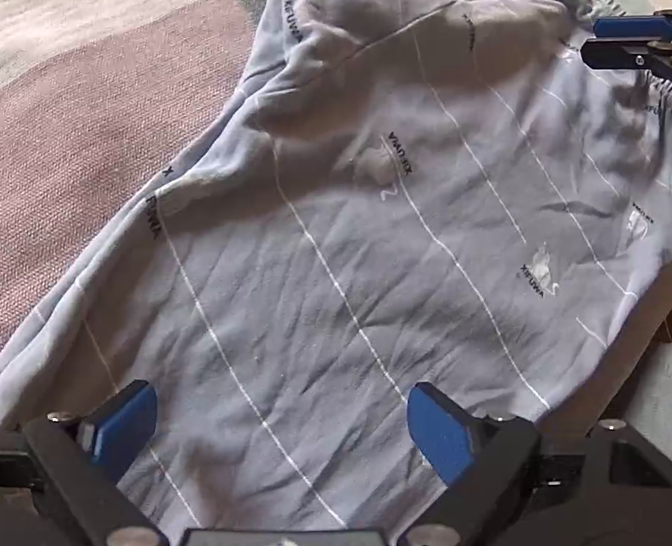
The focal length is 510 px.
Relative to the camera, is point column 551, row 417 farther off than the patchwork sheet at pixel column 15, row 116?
yep
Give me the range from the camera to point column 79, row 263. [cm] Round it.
Its depth is about 16 centimeters.
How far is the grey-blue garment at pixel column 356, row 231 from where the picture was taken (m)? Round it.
About 0.21 meters.
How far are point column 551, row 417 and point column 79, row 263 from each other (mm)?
That's roughly 229 millimeters.
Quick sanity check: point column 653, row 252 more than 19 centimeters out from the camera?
yep
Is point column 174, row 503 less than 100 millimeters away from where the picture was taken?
nope
